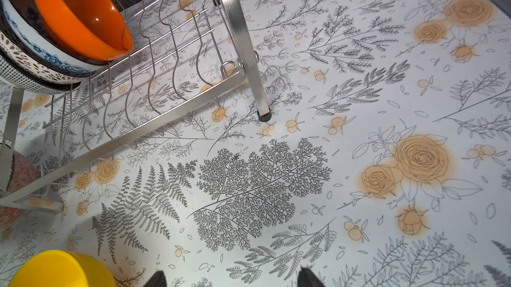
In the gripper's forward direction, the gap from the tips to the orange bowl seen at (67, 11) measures 19.8 cm.
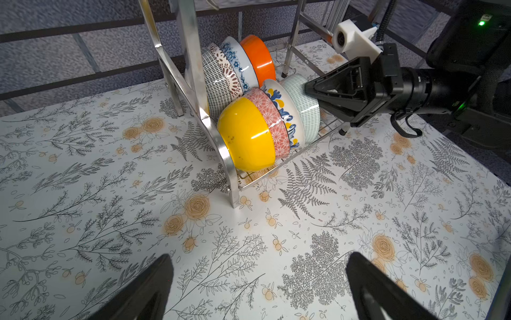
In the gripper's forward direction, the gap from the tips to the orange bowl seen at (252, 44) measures 29.7 cm.
